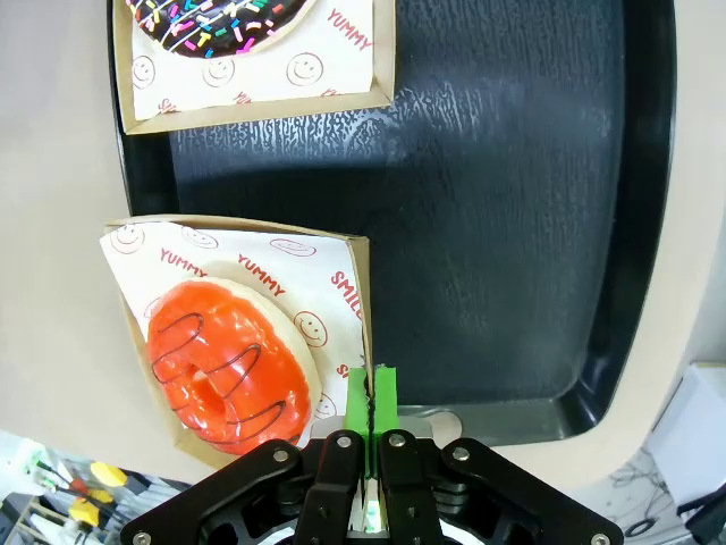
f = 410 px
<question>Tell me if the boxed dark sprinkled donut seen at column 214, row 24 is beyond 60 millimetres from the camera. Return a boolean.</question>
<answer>true</answer>
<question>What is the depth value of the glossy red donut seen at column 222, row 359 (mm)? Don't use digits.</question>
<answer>one hundred forty-six millimetres</answer>
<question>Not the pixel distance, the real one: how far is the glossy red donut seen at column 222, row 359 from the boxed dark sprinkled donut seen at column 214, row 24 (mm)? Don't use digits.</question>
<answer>one hundred thirty-five millimetres</answer>
